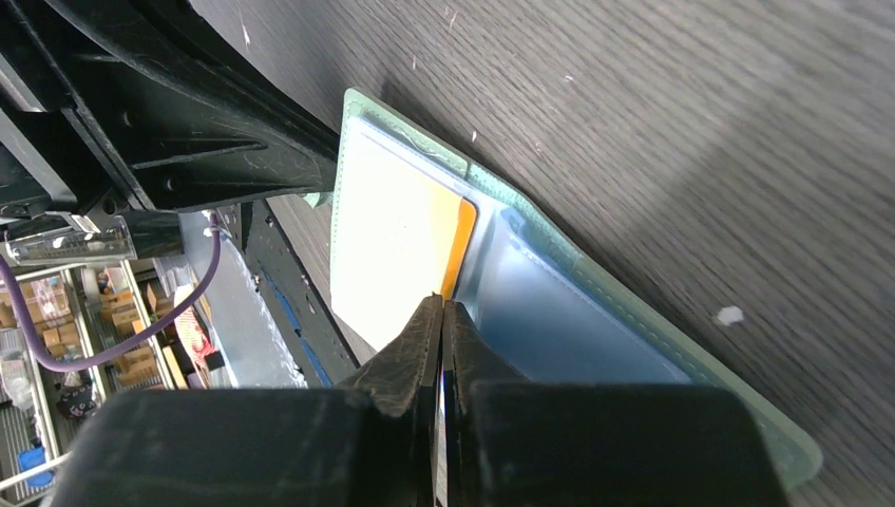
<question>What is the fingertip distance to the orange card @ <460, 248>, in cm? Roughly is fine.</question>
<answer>approx. 2 centimeters</answer>
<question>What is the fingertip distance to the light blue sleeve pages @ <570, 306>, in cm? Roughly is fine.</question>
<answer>approx. 5 centimeters</answer>
